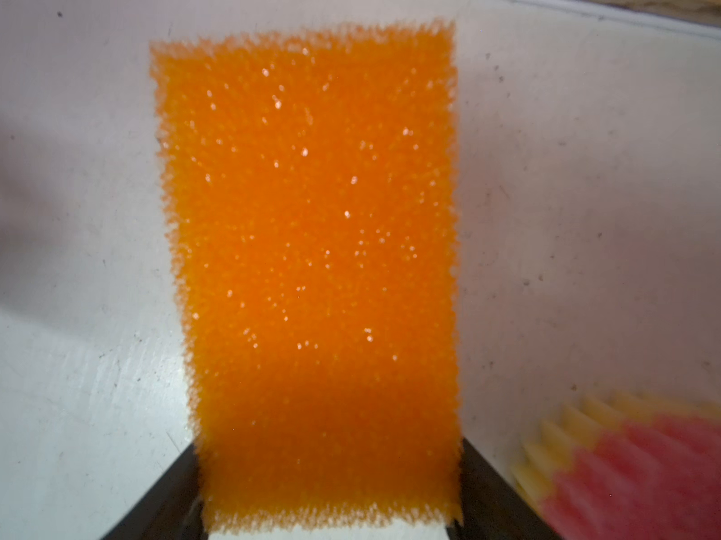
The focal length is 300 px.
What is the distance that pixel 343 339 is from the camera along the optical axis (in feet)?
0.23

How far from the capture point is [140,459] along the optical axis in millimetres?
134

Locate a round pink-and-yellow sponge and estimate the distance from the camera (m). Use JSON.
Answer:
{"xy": [657, 467], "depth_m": 0.105}

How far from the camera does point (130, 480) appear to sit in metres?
0.13

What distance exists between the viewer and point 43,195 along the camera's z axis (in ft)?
0.44

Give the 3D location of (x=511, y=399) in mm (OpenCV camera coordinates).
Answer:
(63, 52, 139)

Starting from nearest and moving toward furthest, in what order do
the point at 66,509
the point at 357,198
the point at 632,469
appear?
the point at 357,198
the point at 632,469
the point at 66,509

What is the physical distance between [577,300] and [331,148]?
0.13m

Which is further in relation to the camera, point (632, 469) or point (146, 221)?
point (146, 221)

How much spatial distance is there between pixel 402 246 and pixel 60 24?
21.1cm

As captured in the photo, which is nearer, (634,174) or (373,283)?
(373,283)

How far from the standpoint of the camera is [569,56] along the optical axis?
143 mm

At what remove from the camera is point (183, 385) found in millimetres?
135

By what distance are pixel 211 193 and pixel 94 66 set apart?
5.89 inches

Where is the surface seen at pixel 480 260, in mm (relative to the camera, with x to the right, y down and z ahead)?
(51, -4, 140)

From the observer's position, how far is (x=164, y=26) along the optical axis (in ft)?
0.46

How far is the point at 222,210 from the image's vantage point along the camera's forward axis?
6.4 centimetres

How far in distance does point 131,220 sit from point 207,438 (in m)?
0.12
